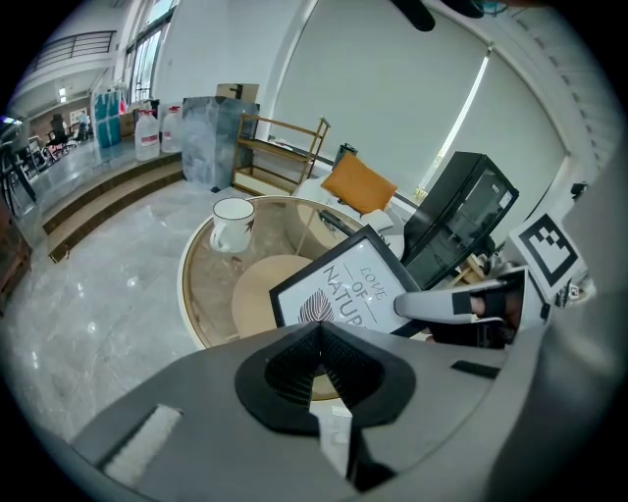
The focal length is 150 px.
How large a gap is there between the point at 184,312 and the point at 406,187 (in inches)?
70.00

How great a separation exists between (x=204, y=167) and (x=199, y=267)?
125.5cm

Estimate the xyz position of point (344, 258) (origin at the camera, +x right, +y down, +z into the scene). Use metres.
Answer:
(0.038, 0.011, 0.200)

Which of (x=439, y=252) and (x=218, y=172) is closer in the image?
(x=439, y=252)

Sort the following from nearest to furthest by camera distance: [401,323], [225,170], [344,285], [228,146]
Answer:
1. [401,323]
2. [344,285]
3. [228,146]
4. [225,170]

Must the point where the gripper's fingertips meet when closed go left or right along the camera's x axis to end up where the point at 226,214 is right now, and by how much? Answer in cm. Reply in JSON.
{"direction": "left", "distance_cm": 16.3}

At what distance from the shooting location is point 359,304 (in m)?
0.163

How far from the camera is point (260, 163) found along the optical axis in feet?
4.494

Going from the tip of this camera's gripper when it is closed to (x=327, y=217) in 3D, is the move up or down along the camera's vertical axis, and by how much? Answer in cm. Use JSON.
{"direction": "up", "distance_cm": 16.8}

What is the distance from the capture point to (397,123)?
39.05 inches

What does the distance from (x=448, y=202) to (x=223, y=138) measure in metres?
1.639

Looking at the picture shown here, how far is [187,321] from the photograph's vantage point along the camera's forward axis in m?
0.170

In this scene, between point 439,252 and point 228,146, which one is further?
point 228,146

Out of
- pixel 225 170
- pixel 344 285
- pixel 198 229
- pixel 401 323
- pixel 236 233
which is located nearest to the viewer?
pixel 401 323

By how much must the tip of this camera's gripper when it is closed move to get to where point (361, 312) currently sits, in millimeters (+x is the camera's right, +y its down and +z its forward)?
(43, 17, 48)

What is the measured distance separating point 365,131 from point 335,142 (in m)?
0.309

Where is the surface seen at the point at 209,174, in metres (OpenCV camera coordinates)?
(-0.915, -0.655, 1.020)

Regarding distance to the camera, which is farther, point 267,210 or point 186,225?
point 186,225

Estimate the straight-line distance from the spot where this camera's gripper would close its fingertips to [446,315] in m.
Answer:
0.097

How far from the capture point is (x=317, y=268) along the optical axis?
0.211 meters

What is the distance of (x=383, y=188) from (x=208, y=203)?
4.649 feet

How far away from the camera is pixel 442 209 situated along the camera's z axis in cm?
74.0

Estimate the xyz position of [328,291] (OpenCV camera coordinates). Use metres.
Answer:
(0.015, 0.053, 0.188)

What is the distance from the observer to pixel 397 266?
0.164 metres

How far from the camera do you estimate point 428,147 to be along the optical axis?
3.376 ft

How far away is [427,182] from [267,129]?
1.771m

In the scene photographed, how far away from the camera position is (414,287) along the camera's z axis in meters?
0.144
